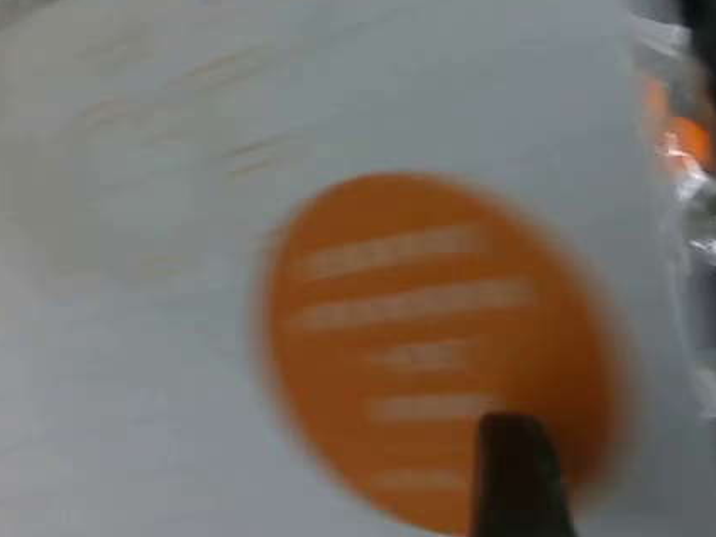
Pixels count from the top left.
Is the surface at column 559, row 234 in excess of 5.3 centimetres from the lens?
yes
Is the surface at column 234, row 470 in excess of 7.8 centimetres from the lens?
yes
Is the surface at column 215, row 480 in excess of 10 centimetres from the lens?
yes
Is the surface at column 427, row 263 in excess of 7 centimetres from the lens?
yes
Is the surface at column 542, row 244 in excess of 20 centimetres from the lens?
no
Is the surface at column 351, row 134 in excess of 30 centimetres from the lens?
no
